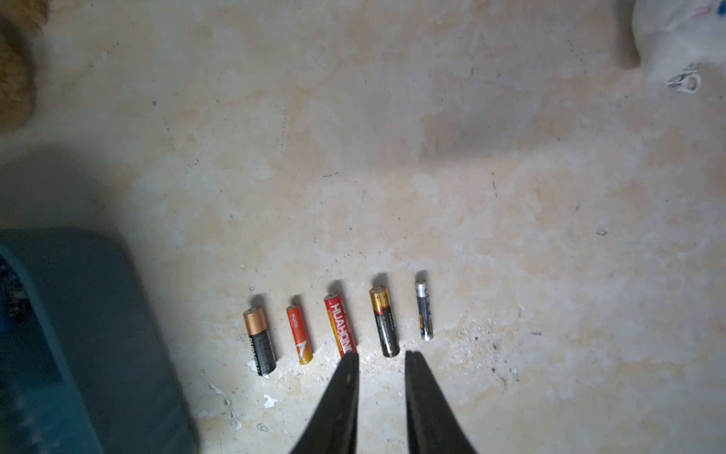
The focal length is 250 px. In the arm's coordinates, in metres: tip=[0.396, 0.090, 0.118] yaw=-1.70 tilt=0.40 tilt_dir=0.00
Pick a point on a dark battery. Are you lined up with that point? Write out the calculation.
Dark battery: pixel (379, 292)
Where the gripper would land: (383, 288)
Offset right in the image ≈ -0.003 m
Offset up in the image ≈ -0.002 m
Image right, in the arm's axes = (cos(yaw), sin(yaw)) = (cos(-1.70), sin(-1.70)) = (-0.129, -0.992)
Image up, in the arm's axes = (-sin(yaw), cos(yaw)) = (0.992, -0.129)
Move = offset right × image right + offset up × image up = -0.003 × (-0.129, -0.992) + (-0.002) × (0.992, -0.129) = (-0.002, 0.003) m
New position = tip + move = (0.396, 0.090) + (-0.002, 0.003) = (0.394, 0.093) m
Length of the move = √((-0.002)² + 0.003²) = 0.004 m
Lined up (within 0.02 m)? 0.004 < 0.02, so yes
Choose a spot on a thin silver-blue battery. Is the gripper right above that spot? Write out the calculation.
Thin silver-blue battery: pixel (422, 287)
Where the gripper would land: (383, 288)
Offset right in the image ≈ 0.029 m
Offset up in the image ≈ 0.001 m
Image right, in the arm's axes = (cos(yaw), sin(yaw)) = (cos(-1.70), sin(-1.70)) = (-0.129, -0.992)
Image up, in the arm's axes = (-sin(yaw), cos(yaw)) = (0.992, -0.129)
Move = offset right × image right + offset up × image up = 0.029 × (-0.129, -0.992) + 0.001 × (0.992, -0.129) = (-0.003, -0.029) m
New position = tip + move = (0.396, 0.090) + (-0.003, -0.029) = (0.393, 0.061) m
Length of the move = √((-0.003)² + (-0.029)²) = 0.029 m
Lined up (within 0.02 m)? 0.029 ≥ 0.02, so no
